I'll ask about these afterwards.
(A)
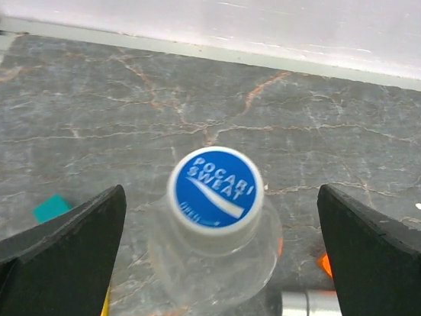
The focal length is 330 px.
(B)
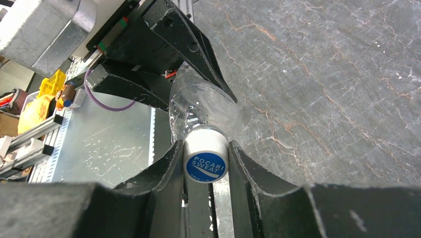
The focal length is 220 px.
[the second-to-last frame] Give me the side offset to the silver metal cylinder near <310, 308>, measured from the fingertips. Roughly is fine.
68 millimeters to the right, approximately.
